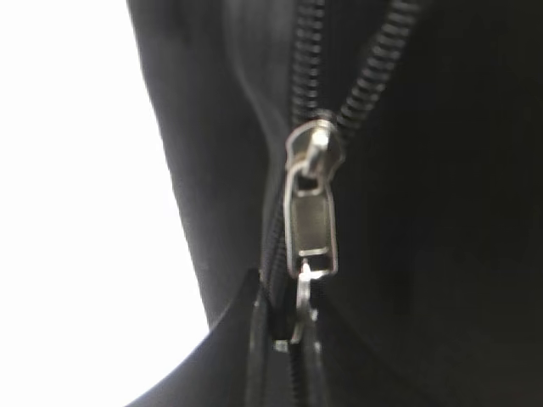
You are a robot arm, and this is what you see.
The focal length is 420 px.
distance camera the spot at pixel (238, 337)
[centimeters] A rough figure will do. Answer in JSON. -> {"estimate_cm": 8}
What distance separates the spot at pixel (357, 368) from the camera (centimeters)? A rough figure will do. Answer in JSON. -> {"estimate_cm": 7}
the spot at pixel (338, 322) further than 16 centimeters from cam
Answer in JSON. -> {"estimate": false}
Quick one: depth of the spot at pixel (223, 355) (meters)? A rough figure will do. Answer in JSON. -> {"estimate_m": 0.08}
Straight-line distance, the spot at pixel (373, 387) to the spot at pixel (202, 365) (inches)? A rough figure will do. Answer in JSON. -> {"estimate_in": 1}
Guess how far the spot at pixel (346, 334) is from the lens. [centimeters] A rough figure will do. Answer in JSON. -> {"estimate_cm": 9}
